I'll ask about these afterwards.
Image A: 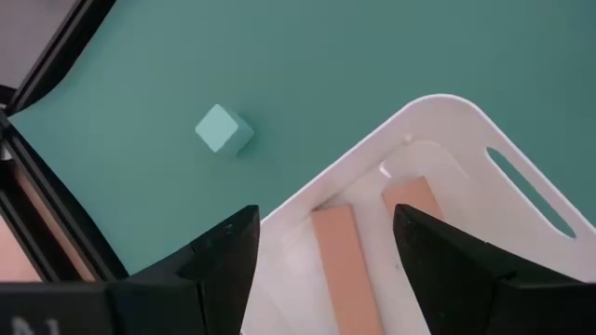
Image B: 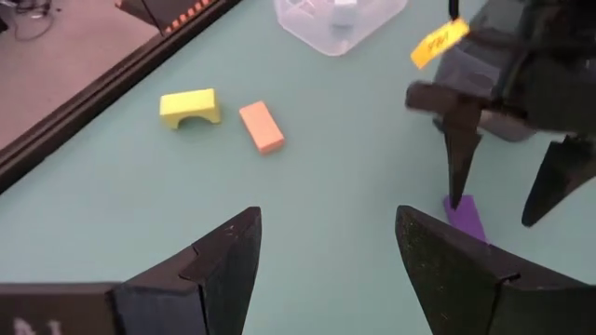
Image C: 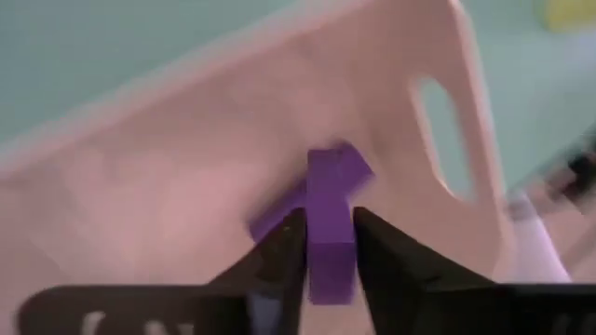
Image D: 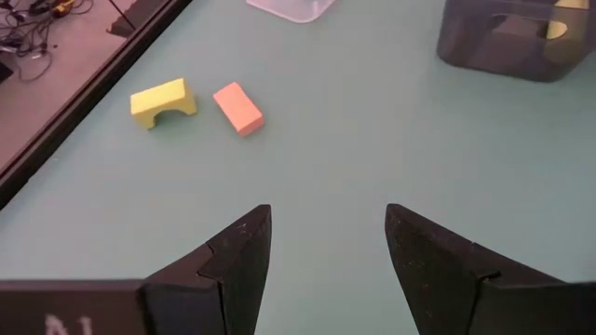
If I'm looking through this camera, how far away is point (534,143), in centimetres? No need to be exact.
26
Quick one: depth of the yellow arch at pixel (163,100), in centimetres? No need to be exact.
31
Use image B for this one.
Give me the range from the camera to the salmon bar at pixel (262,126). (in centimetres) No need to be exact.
34
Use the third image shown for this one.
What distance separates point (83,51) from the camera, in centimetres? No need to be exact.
13
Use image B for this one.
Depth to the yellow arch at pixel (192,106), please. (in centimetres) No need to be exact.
33
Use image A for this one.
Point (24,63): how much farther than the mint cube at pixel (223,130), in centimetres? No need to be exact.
10
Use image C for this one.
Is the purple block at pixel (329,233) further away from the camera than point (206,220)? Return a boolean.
False
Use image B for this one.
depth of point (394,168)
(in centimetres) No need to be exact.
33
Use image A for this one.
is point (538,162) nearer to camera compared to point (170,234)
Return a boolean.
True
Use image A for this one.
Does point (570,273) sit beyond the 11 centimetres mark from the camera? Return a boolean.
True
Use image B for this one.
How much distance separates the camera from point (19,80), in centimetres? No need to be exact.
156
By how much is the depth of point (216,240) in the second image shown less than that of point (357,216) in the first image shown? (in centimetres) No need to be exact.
16
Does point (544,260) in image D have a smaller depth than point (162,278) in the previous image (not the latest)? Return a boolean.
False
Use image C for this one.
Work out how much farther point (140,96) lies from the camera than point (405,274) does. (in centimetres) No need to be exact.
8
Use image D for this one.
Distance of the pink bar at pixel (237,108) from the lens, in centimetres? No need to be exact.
31
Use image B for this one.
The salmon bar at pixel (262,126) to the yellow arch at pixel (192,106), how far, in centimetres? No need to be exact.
8
